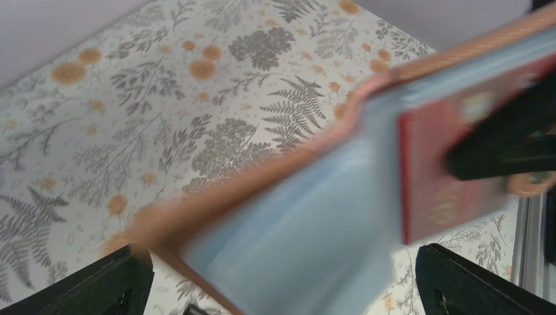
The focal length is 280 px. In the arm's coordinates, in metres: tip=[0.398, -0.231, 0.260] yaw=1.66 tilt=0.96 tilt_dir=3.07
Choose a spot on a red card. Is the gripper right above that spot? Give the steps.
Red card: at (444, 201)
Spot straight below the gripper: (284, 259)
Gap right in the picture ≈ 0.073 m
Gap up in the picture ≈ 0.027 m
Picture right, in the arm's axes = (cos(yaw), sin(yaw)) = (cos(1.66), sin(1.66)) = (-0.089, 0.996)
Picture up, in the arm's axes = (-sin(yaw), cos(yaw)) = (-0.996, -0.089)
Move = gap right · picture right + gap up · picture up = 0.073 · (-0.089, 0.996) + 0.027 · (-0.996, -0.089) = (-0.033, 0.070) m
Target = tip + move = (0.398, -0.231) + (-0.033, 0.070) = (0.365, -0.161) m
Distance to move = √((-0.033)² + 0.070²) = 0.077 m
Lined up (within 0.02 m)? 0.077 ≥ 0.02, so no
